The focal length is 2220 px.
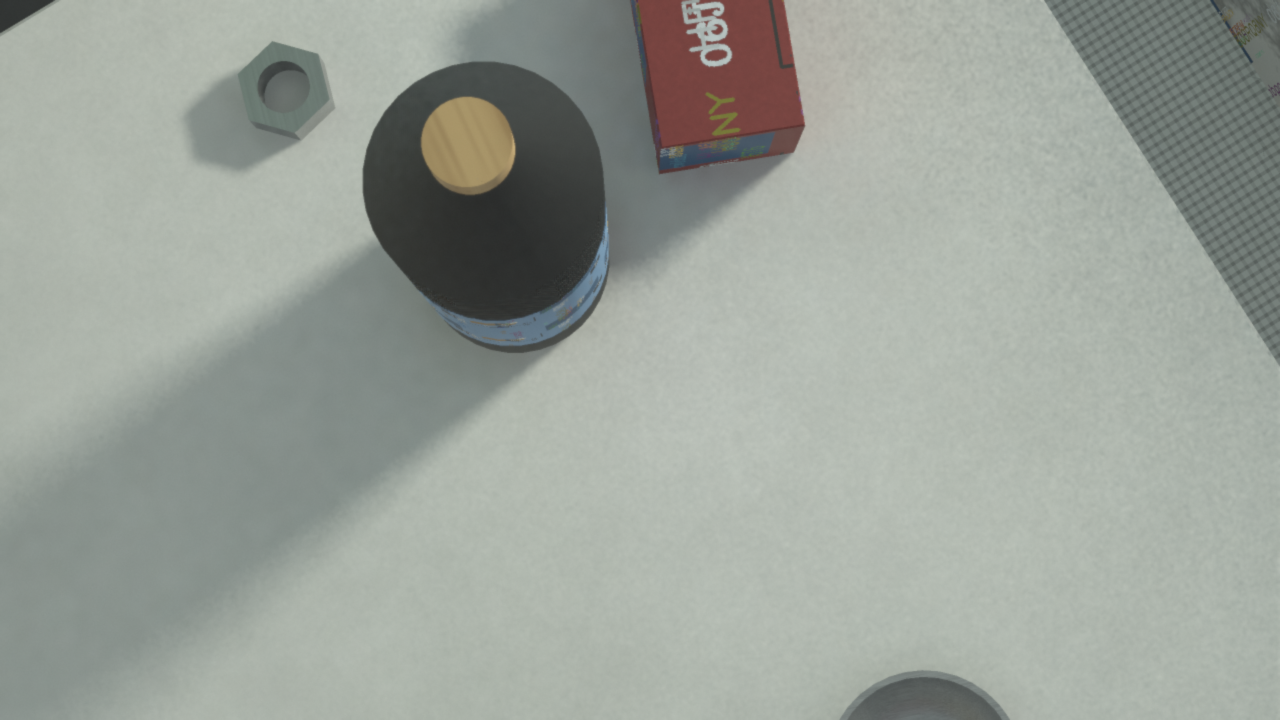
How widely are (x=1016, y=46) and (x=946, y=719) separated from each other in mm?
317

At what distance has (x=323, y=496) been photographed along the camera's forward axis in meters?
1.031

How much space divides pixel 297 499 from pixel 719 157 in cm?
25.2

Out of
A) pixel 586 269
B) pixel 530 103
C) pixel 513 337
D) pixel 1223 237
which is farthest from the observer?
pixel 1223 237

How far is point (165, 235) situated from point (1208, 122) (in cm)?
101.5

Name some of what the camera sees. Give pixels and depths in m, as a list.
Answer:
- nut [268,69]: 1.032 m

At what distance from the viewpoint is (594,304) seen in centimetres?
102.0

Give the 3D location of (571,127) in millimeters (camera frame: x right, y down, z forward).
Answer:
(-25, -83, 797)

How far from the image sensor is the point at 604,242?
91.4 cm

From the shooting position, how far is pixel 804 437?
1.035 metres

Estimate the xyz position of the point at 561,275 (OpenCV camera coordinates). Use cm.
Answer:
(-2.9, -3.1, 81.9)

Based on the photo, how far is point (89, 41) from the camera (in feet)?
3.438

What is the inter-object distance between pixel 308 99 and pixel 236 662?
0.860 ft

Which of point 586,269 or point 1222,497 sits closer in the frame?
point 586,269

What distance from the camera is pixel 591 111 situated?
1046mm

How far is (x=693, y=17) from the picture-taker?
0.979 m

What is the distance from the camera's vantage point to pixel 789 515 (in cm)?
103.2

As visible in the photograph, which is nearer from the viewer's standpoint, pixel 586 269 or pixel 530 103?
pixel 530 103
